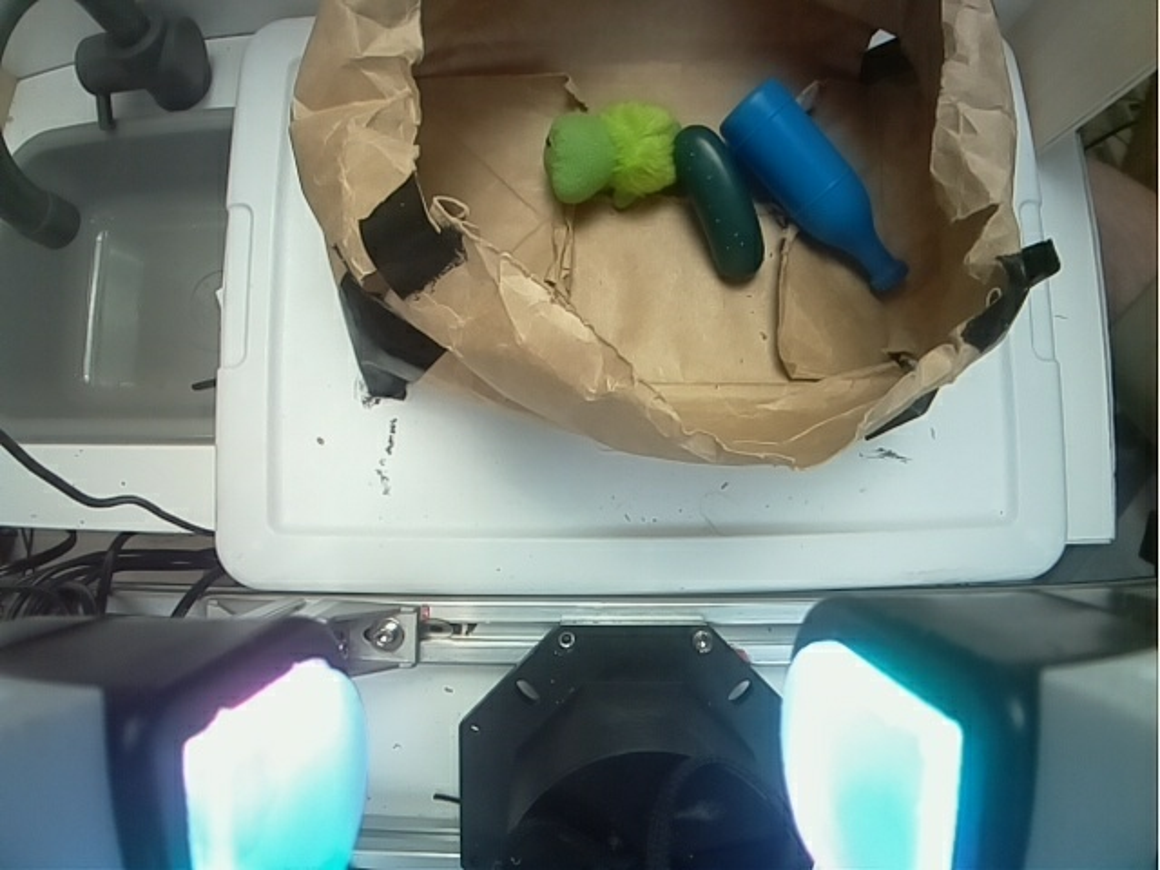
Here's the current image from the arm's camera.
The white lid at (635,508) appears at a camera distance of 280 millimetres.
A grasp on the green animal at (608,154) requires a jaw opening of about 37 millimetres.
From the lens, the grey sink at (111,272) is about 365 millimetres away.
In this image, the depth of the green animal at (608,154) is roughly 257 millimetres.
